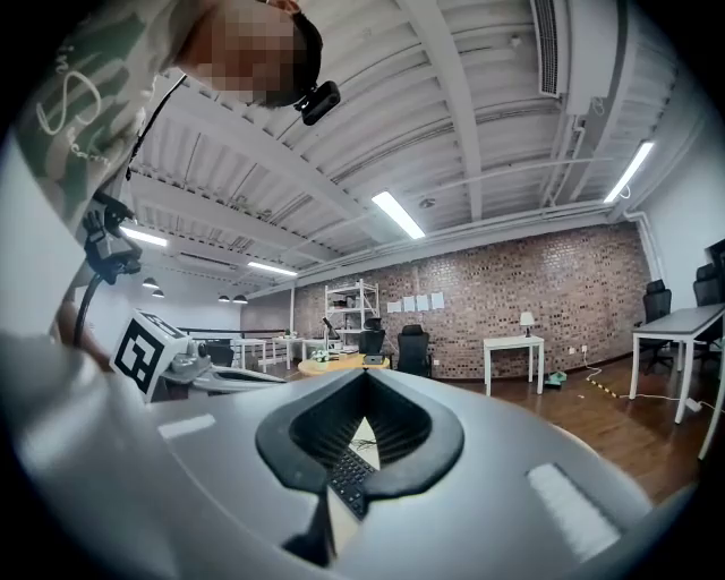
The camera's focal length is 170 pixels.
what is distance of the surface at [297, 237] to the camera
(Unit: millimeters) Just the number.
3223
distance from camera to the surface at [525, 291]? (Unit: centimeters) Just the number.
213.0
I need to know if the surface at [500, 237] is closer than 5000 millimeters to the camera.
Yep
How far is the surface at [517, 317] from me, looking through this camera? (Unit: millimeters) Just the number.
2154
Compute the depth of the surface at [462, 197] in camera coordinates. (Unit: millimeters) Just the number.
2242
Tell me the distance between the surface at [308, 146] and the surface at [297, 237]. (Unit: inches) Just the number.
77.8
